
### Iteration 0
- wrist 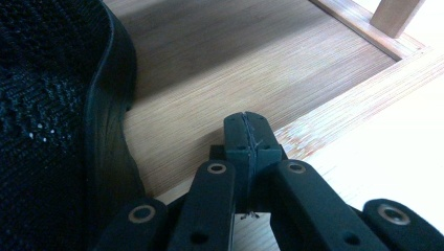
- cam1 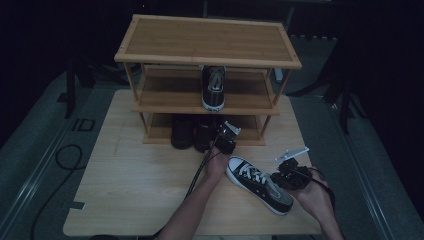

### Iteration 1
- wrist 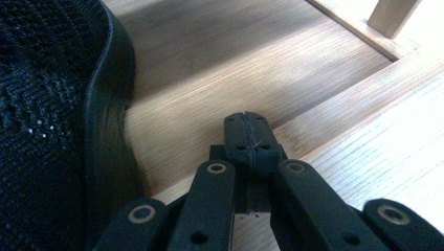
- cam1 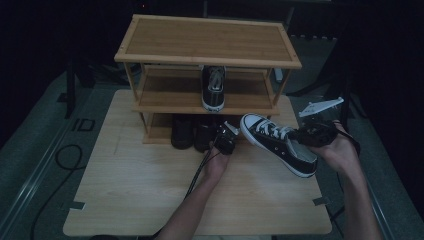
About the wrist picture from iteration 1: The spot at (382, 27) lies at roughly 14.6 cm from the camera.
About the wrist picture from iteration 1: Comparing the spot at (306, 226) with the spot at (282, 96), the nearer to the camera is the spot at (306, 226).

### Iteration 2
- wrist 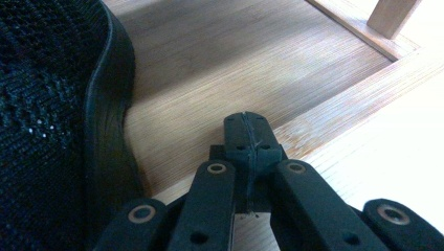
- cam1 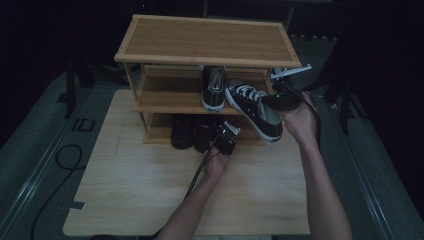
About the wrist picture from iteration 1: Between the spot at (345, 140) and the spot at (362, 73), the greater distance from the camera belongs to the spot at (362, 73).
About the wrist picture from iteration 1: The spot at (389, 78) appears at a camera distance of 13.1 cm.
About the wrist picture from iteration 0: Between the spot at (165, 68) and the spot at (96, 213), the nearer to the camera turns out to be the spot at (96, 213).
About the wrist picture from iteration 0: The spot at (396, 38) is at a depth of 14.3 cm.
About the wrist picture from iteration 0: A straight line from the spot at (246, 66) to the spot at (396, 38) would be 9.6 cm long.
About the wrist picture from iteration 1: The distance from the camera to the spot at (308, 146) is 11.6 cm.
